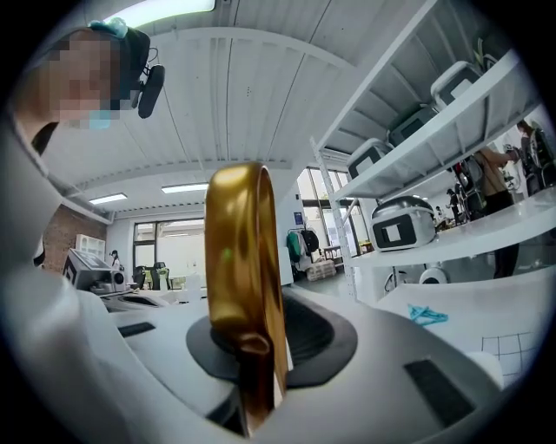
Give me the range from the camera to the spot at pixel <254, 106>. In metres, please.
roughly 1.27 m
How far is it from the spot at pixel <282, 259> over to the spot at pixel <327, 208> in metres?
roughly 2.53 m
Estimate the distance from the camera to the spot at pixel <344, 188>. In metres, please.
roughly 0.69 m
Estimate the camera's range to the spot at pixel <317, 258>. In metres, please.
roughly 3.64 m
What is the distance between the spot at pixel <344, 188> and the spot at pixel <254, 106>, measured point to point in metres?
roughly 1.48 m
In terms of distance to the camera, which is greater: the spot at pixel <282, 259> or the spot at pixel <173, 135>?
the spot at pixel <282, 259>
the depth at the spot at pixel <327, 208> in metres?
roughly 4.52 m
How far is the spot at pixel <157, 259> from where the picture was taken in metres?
roughly 2.87 m
